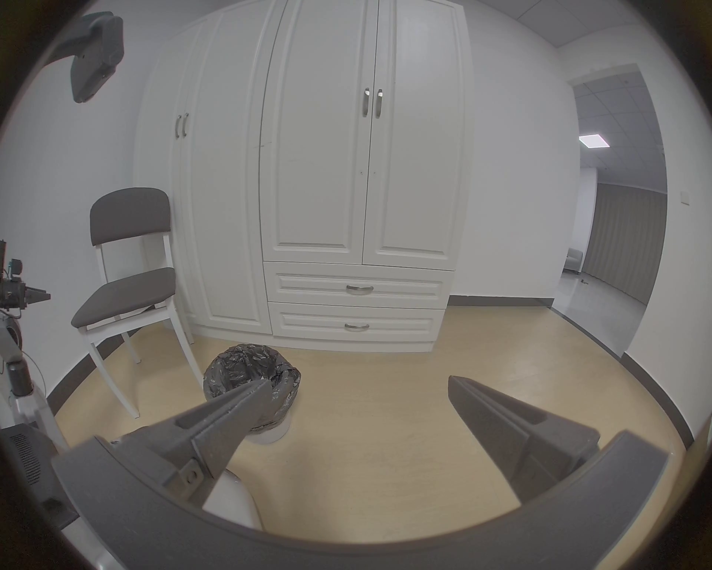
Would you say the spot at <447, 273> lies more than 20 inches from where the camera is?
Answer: Yep
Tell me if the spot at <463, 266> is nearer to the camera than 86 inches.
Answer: Yep
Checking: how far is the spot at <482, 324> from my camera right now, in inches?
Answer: 46.4 inches
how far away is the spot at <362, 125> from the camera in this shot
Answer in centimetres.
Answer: 54.1 centimetres
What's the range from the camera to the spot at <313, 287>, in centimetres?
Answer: 77.2 centimetres
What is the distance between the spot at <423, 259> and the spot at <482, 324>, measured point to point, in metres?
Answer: 0.851 metres
